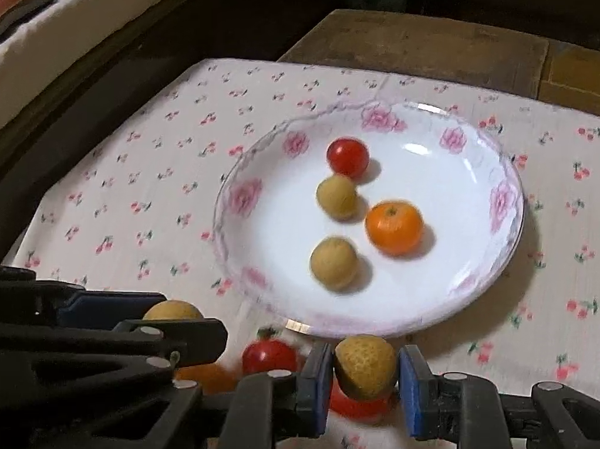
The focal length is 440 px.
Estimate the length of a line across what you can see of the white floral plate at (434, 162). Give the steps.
Physical span ≈ 18.2 cm
Edges: (214, 224), (523, 214)
Span in the image = sqrt((523 - 214)^2 + (224 - 214)^2) = 309 px
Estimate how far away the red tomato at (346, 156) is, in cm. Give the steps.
Physical span ≈ 2.9 cm
Edges: (327, 150), (368, 163)
Span in the image = sqrt((368 - 327)^2 + (163 - 150)^2) = 43 px
Depth = focal length * physical span / span in the image = 440 * 2.9 / 43 = 29.7 cm
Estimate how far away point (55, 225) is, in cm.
31.3
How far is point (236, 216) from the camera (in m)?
0.27
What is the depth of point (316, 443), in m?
0.21
